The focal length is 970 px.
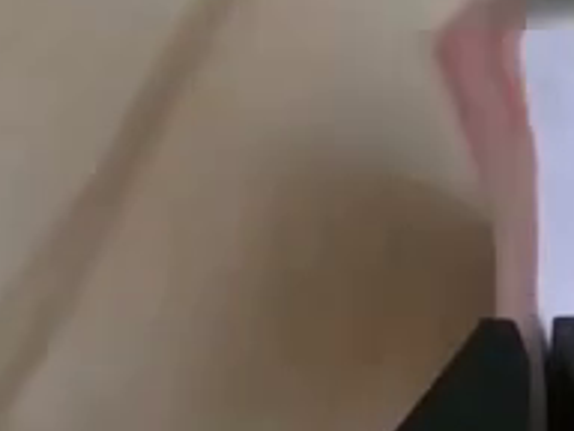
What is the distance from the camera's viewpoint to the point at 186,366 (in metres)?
0.132

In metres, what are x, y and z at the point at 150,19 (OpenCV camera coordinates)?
(-0.018, -0.028, 0.140)

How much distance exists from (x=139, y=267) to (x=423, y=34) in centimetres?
7.1

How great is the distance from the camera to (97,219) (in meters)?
0.129

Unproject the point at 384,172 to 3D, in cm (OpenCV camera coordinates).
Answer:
(1.6, -0.7, 15.9)

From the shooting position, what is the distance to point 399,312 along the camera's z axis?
6.09 inches

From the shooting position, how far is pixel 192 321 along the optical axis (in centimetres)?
13.4

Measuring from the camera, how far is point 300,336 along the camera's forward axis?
143 millimetres

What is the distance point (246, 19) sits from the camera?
5.89 inches

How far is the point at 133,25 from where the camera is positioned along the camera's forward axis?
138 mm

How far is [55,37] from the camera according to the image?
131 millimetres

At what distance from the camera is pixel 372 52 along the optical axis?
0.163 m

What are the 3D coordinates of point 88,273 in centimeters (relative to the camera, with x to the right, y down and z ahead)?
(-2.4, 0.7, 12.7)

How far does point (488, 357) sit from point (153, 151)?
6.2 cm
